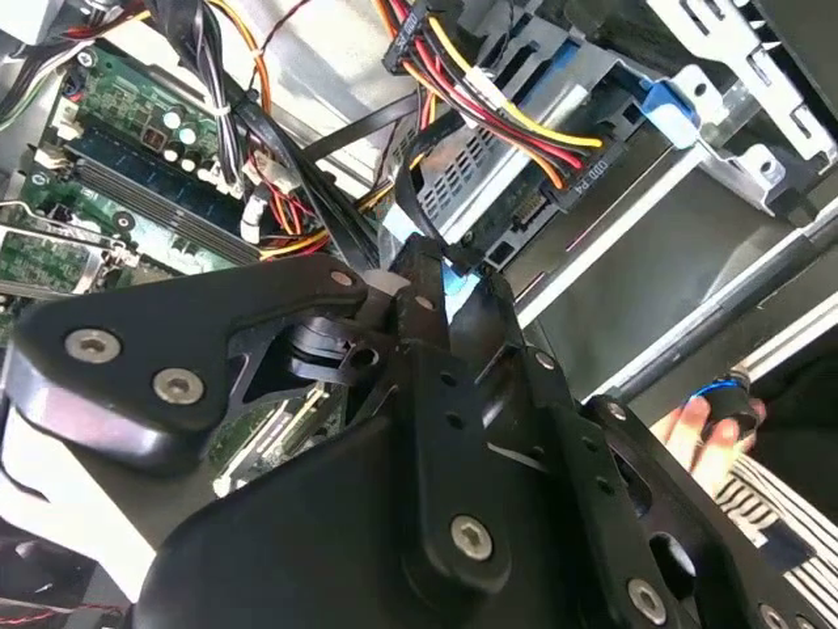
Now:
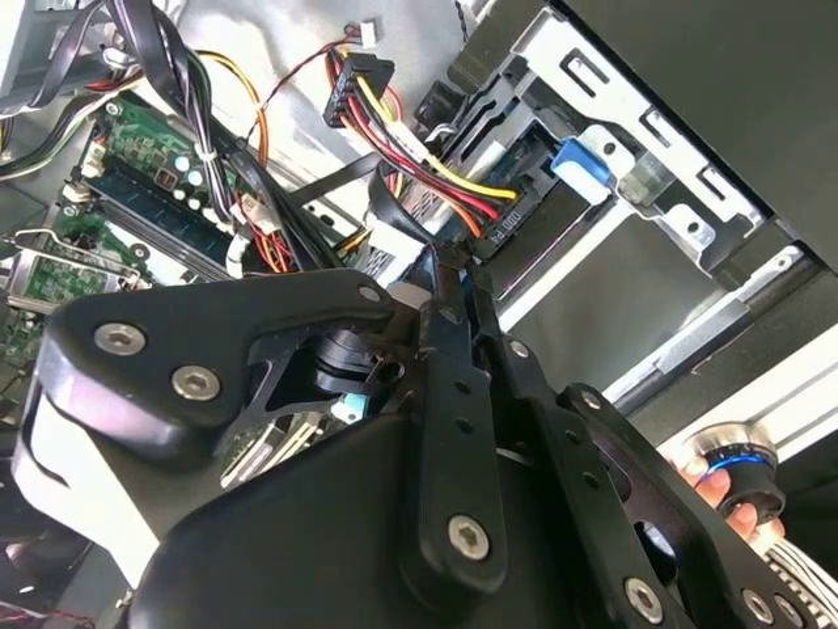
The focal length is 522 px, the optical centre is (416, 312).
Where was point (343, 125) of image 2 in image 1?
[406, 71]
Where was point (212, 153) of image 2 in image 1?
[226, 108]
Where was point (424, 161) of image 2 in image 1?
[501, 110]
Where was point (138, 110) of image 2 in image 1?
[115, 60]
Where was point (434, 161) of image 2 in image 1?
[513, 110]
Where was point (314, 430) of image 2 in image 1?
[321, 394]
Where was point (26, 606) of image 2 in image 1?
[50, 603]
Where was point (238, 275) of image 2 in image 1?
[253, 241]
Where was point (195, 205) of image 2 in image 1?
[189, 166]
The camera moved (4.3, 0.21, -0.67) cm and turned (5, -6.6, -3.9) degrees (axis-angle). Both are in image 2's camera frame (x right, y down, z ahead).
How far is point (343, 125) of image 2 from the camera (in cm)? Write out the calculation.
Match in image 1: (406, 71)
Lens distortion: small
Corrected for the turn = (406, 71) rotated by (-5, 6.6, 3.9) degrees = (480, 125)
Shift in x = 480 − 343 = 137 px
Pixels from centre = 480 − 416 = 64 px
Depth = (focal length × move right − pixels from centre × move ahead) ÷ shift = (522 × 4.3 − 64 × (-0.67)) ÷ 137 = (2244.6 − (-42.88)) ÷ 137 = 2287.48 ÷ 137 = 16.7 cm
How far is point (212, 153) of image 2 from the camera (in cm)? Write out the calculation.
Match in image 1: (226, 108)
Lens distortion: small
Corrected for the turn = (226, 108) rotated by (-5, 6.6, 3.9) degrees = (308, 155)
Shift in x = 308 − 212 = 96 px
Pixels from centre = 308 − 416 = -108 px
Depth = (focal length × move right − pixels from centre × move ahead) ÷ shift = (522 × 4.3 − (-108) × (-0.67)) ÷ 96 = (2244.6 − 72.36) ÷ 96 = 2172.24 ÷ 96 = 22.6 cm
